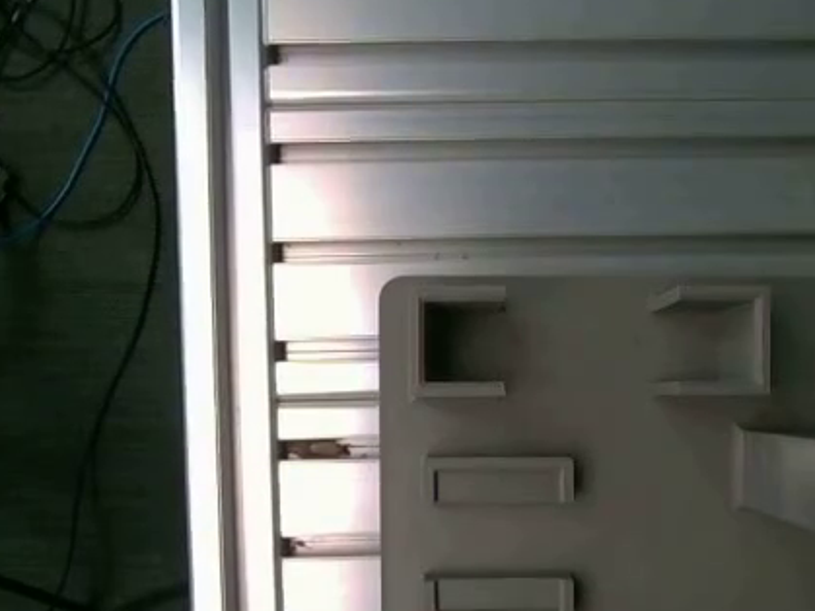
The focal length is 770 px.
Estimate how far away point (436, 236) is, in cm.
31.0
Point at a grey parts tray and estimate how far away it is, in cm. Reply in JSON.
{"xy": [563, 411], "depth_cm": 30.6}
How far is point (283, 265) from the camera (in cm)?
31.0
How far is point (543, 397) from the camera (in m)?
0.306
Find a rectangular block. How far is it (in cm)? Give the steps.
Pixel: (456, 479)
Endpoints: (425, 481), (572, 481)
Apparent size = 572 - 425 = 147 px
Actual size ~ 5.7 cm
Distance from the camera = focal length * actual size / apparent size = 770 * 5.7 / 147 = 29.9 cm
